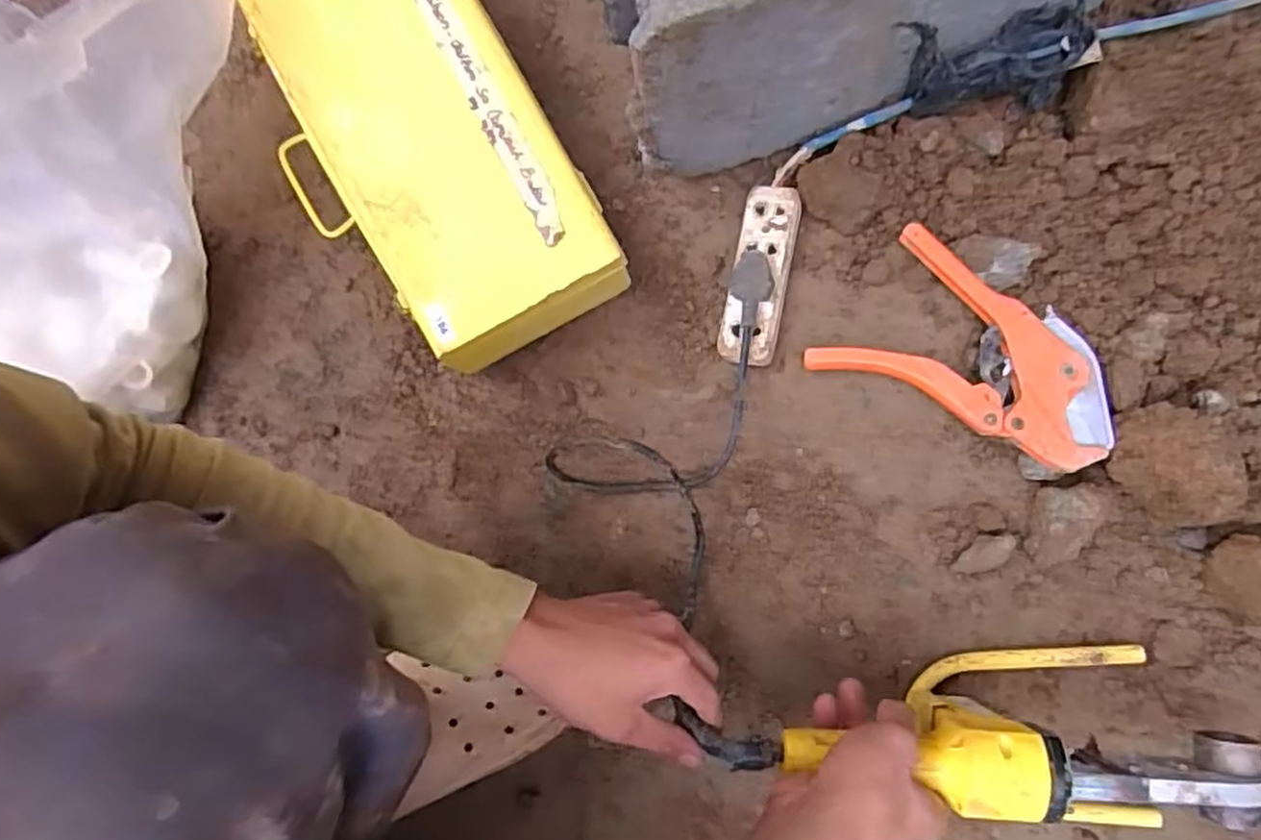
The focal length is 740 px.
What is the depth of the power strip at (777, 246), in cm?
59.0
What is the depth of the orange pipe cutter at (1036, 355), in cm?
55.6
